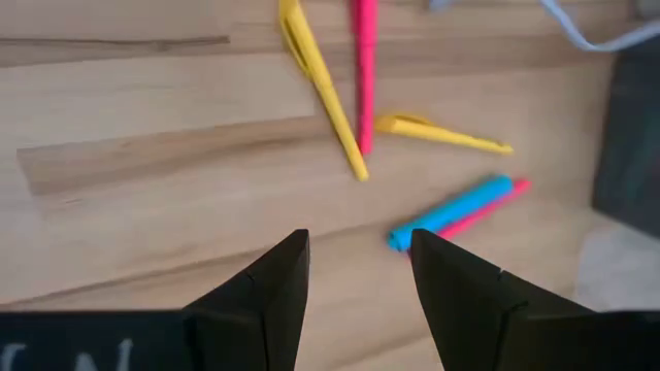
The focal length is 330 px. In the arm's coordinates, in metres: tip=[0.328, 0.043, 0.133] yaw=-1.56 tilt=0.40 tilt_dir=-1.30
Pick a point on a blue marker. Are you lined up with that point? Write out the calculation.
Blue marker: at (496, 189)
Going straight down, the gripper lands at: (271, 170)
Error right in the image ≈ 0.189 m
Error up in the image ≈ -0.026 m
Image right, in the arm's axes = (cos(yaw), sin(yaw)) = (cos(-1.56), sin(-1.56)) = (0.011, -1.000)
Image up, in the arm's axes = (-sin(yaw), cos(yaw)) = (1.000, 0.011)
Move = error right * image right + error up * image up = 0.189 * (0.011, -1.000) + (-0.026) * (1.000, 0.011) = (-0.024, -0.189) m
Goal = tip + move = (0.328, 0.043) + (-0.024, -0.189) = (0.304, -0.146) m
Distance to move = sqrt((-0.024)^2 + (-0.189)^2) = 0.191 m
Lined up (within 0.02 m)? 0.191 >= 0.02, so no
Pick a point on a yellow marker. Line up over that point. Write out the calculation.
Yellow marker: at (296, 30)
Going straight down, the gripper lands at: (271, 170)
Error right in the image ≈ 0.016 m
Error up in the image ≈ 0.091 m
Image right, in the arm's axes = (cos(yaw), sin(yaw)) = (cos(-1.56), sin(-1.56)) = (0.011, -1.000)
Image up, in the arm's axes = (-sin(yaw), cos(yaw)) = (1.000, 0.011)
Move = error right * image right + error up * image up = 0.016 * (0.011, -1.000) + 0.091 * (1.000, 0.011) = (0.091, -0.015) m
Goal = tip + move = (0.328, 0.043) + (0.091, -0.015) = (0.419, 0.028) m
Distance to move = sqrt(0.091^2 + (-0.015)^2) = 0.092 m
Already lined up (within 0.02 m)? 0.092 >= 0.02, so no
